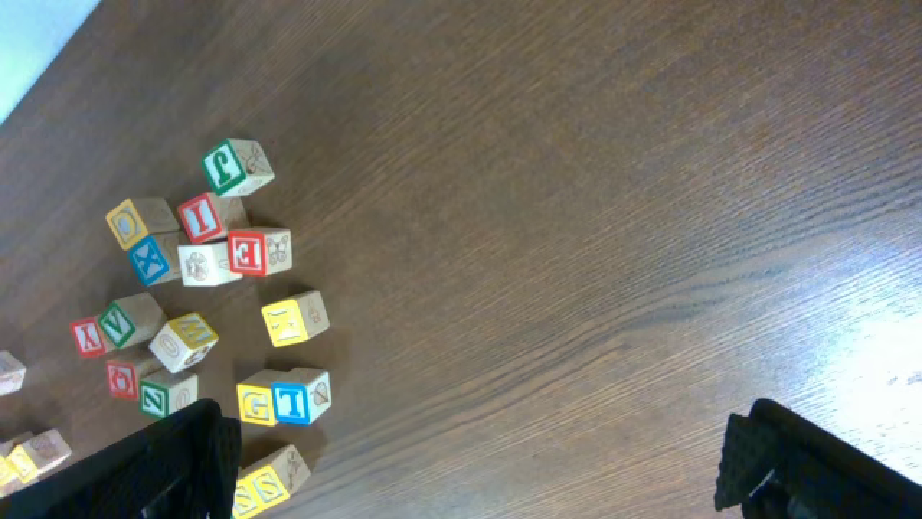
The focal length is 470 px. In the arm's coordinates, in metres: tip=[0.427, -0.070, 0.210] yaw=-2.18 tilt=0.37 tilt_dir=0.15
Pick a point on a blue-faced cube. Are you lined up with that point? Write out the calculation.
Blue-faced cube: at (303, 397)
Spot straight below the gripper: (546, 261)
Offset right in the picture ≈ -0.165 m
Offset up in the picture ≈ -0.101 m
Picture right, in the arm's axes = (cos(yaw), sin(yaw)) = (cos(-2.18), sin(-2.18)) = (-0.572, -0.820)
Picture up, in the arm's axes = (-sin(yaw), cos(yaw)) = (0.820, -0.572)
Move = offset right × picture right + offset up × picture up = -0.165 × (-0.572, -0.820) + (-0.101) × (0.820, -0.572) = (0.012, 0.193) m
Goal = tip + move = (0.427, -0.070) + (0.012, 0.193) = (0.439, 0.123) m
Length of the move = √(0.012² + 0.193²) = 0.193 m
Lined up (within 0.02 m)? 0.193 ≥ 0.02, so no
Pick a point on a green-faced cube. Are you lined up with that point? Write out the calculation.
Green-faced cube: at (238, 170)
Spot straight below the gripper: (546, 261)
Offset right in the picture ≈ -0.205 m
Offset up in the picture ≈ 0.057 m
Picture right, in the arm's axes = (cos(yaw), sin(yaw)) = (cos(-2.18), sin(-2.18)) = (-0.572, -0.820)
Picture up, in the arm's axes = (-sin(yaw), cos(yaw)) = (0.820, -0.572)
Move = offset right × picture right + offset up × picture up = -0.205 × (-0.572, -0.820) + 0.057 × (0.820, -0.572) = (0.164, 0.135) m
Goal = tip + move = (0.427, -0.070) + (0.164, 0.135) = (0.591, 0.065) m
Length of the move = √(0.164² + 0.135²) = 0.212 m
Lined up (within 0.02 m)? 0.212 ≥ 0.02, so no
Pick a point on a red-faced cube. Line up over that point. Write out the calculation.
Red-faced cube: at (261, 244)
Spot straight below the gripper: (546, 261)
Offset right in the picture ≈ -0.190 m
Offset up in the picture ≈ 0.007 m
Picture right, in the arm's axes = (cos(yaw), sin(yaw)) = (cos(-2.18), sin(-2.18)) = (-0.572, -0.820)
Picture up, in the arm's axes = (-sin(yaw), cos(yaw)) = (0.820, -0.572)
Move = offset right × picture right + offset up × picture up = -0.190 × (-0.572, -0.820) + 0.007 × (0.820, -0.572) = (0.114, 0.152) m
Goal = tip + move = (0.427, -0.070) + (0.114, 0.152) = (0.541, 0.082) m
Length of the move = √(0.114² + 0.152²) = 0.190 m
Already lined up (within 0.02 m)? 0.190 ≥ 0.02, so no
